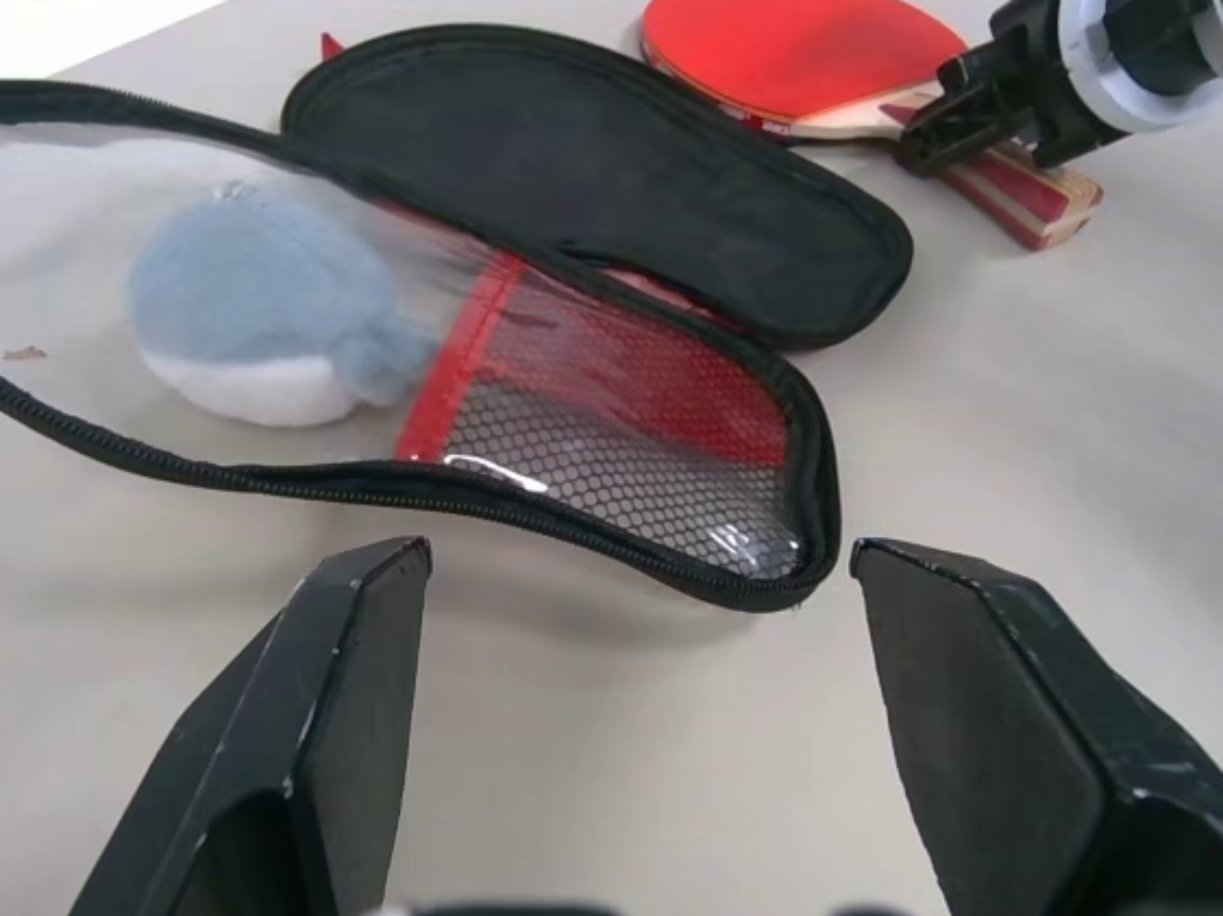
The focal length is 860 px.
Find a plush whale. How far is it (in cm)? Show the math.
Location: (260, 314)
Edge pixels: (159, 226), (383, 406)
Apparent size = √((383 − 159)² + (406 − 226)²) = 287 px
Physical size ≈ 8.0 cm
Distance from the camera = focal length × physical size / apparent size = 860 × 8.0 / 287 = 24.0 cm
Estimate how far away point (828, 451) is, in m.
0.245
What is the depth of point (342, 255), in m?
0.239
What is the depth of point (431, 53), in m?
0.385
